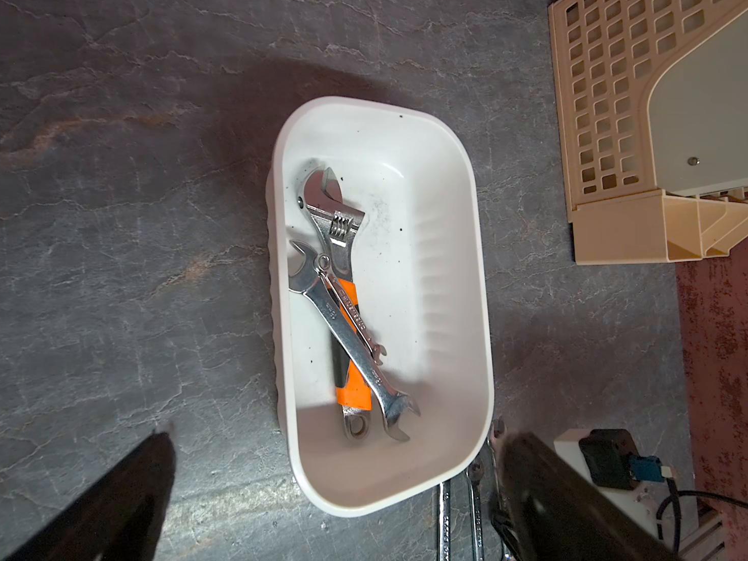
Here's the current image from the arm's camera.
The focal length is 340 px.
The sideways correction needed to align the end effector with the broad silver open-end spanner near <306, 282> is one inch left.
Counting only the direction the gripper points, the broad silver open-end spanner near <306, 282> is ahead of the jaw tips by six inches.
